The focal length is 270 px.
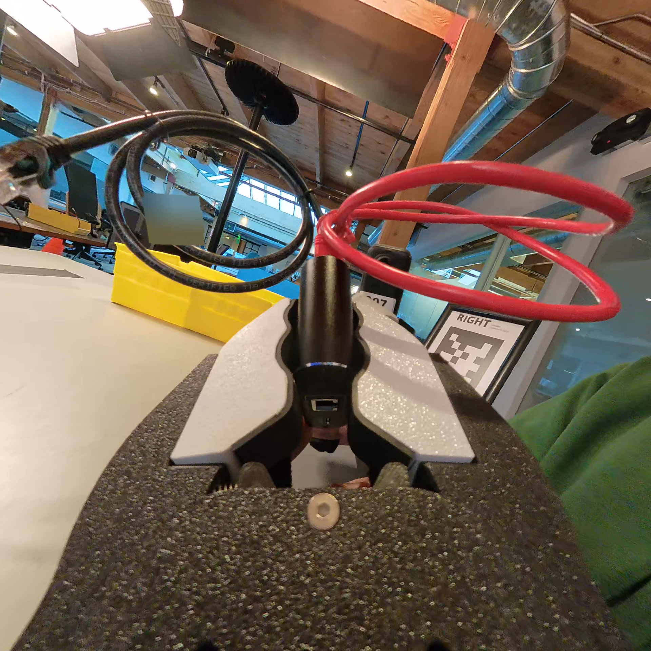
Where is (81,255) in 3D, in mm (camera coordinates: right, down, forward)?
(-3623, -1045, 4056)

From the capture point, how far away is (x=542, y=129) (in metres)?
2.756

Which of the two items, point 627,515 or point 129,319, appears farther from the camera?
point 129,319

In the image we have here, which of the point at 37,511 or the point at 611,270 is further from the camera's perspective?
the point at 611,270

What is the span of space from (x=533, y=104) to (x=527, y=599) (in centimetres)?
386.5

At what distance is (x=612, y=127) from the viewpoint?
181.1 centimetres

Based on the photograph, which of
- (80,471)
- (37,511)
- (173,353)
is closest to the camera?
(37,511)

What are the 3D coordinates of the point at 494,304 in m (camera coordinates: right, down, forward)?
(0.050, -0.006, 0.081)

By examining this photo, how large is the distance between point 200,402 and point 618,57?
114.55 inches

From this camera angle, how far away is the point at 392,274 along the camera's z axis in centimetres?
9.8

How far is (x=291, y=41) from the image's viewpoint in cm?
186.5

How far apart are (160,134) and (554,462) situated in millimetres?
462

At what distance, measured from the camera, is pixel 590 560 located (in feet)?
0.727

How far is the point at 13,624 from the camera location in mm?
99

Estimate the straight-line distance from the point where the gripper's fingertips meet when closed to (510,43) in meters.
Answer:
2.250

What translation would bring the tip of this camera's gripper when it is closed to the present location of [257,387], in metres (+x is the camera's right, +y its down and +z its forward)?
(-0.019, 0.028, -0.064)

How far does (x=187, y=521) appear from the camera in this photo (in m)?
0.048

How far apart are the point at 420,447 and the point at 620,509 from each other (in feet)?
1.039

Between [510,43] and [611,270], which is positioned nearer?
[510,43]

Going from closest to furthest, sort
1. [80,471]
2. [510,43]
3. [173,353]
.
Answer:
[80,471] < [173,353] < [510,43]

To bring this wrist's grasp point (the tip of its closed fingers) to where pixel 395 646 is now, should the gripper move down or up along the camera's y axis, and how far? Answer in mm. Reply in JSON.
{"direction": "down", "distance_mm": 53}

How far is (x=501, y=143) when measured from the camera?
10.533 feet

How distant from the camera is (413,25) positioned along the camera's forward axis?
5.982 ft

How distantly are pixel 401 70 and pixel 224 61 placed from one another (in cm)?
237.6

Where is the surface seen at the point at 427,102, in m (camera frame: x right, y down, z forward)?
(0.887, -1.948, 2.387)

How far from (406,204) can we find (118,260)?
0.508 metres

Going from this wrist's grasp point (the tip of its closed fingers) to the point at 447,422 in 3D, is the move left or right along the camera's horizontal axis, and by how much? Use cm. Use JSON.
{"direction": "right", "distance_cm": 3.2}
